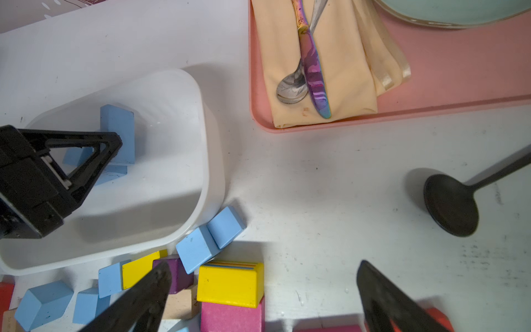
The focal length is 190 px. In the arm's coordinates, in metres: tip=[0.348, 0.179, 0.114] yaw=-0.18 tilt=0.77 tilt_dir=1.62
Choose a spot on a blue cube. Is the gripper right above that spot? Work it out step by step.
Blue cube: at (225, 226)
Spot straight below the gripper: (285, 246)
Gap right in the image ≈ -0.060 m
Gap up in the image ≈ 0.018 m
Image right, in the arm's axes = (cos(yaw), sin(yaw)) = (cos(-0.18), sin(-0.18)) = (0.984, -0.179)
Image up, in the arm's axes = (-sin(yaw), cos(yaw)) = (0.179, 0.984)
Move = gap right × image right + gap up × image up = -0.060 × (0.984, -0.179) + 0.018 × (0.179, 0.984) = (-0.056, 0.028) m
New position = tip + move = (0.348, 0.179) + (-0.056, 0.028) = (0.292, 0.207) m
Length of the move = √((-0.056)² + 0.028²) = 0.063 m
Lined up (within 0.02 m)? 0.063 ≥ 0.02, so no
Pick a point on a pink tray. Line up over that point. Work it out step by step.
Pink tray: at (471, 68)
Spot straight below the gripper: (285, 246)
Gap right in the image ≈ 0.193 m
Gap up in the image ≈ 0.165 m
Image right, in the arm's axes = (cos(yaw), sin(yaw)) = (cos(-0.18), sin(-0.18)) = (0.984, -0.179)
Image up, in the arm's axes = (-sin(yaw), cos(yaw)) = (0.179, 0.984)
Move = gap right × image right + gap up × image up = 0.193 × (0.984, -0.179) + 0.165 × (0.179, 0.984) = (0.219, 0.128) m
New position = tip + move = (0.348, 0.179) + (0.219, 0.128) = (0.567, 0.307) m
Length of the move = √(0.219² + 0.128²) = 0.254 m
Lined up before moving (within 0.02 m)? 0.254 ≥ 0.02, so no
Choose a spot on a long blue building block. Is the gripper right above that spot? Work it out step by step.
Long blue building block: at (109, 274)
Spot straight below the gripper: (285, 246)
Gap right in the image ≈ -0.199 m
Gap up in the image ≈ -0.034 m
Image right, in the arm's axes = (cos(yaw), sin(yaw)) = (cos(-0.18), sin(-0.18)) = (0.984, -0.179)
Image up, in the arm's axes = (-sin(yaw), cos(yaw)) = (0.179, 0.984)
Move = gap right × image right + gap up × image up = -0.199 × (0.984, -0.179) + (-0.034) × (0.179, 0.984) = (-0.202, 0.002) m
New position = tip + move = (0.348, 0.179) + (-0.202, 0.002) = (0.146, 0.181) m
Length of the move = √((-0.202)² + 0.002²) = 0.202 m
Lined up (within 0.02 m)? 0.202 ≥ 0.02, so no
